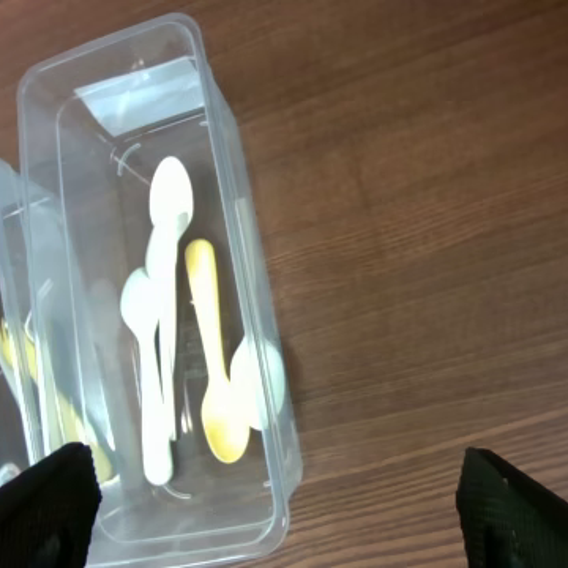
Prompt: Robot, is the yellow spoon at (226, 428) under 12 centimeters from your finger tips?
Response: no

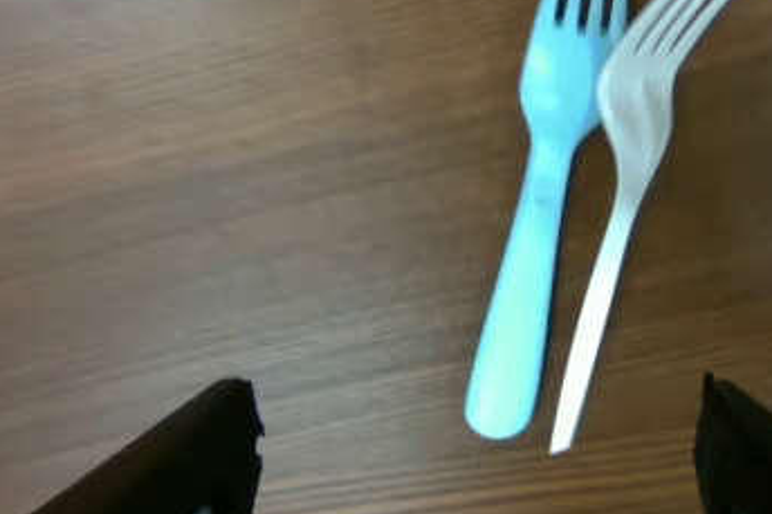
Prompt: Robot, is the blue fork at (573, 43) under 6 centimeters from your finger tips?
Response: no

